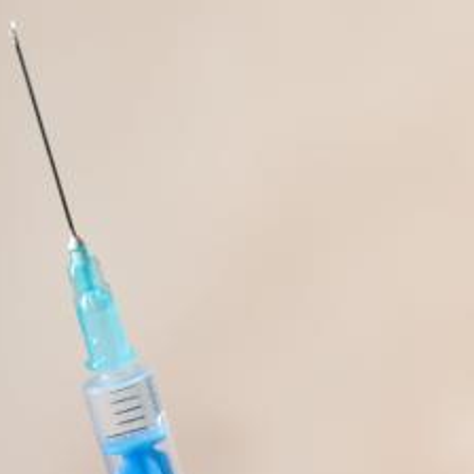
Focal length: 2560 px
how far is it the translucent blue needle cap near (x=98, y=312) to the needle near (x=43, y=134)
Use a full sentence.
The direct distance between the translucent blue needle cap near (x=98, y=312) and the needle near (x=43, y=134) works out to 1.8in.
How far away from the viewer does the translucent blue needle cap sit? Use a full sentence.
The translucent blue needle cap appears at a camera distance of 16.7in.
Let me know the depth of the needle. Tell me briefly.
The needle sits 15.1in from the camera.
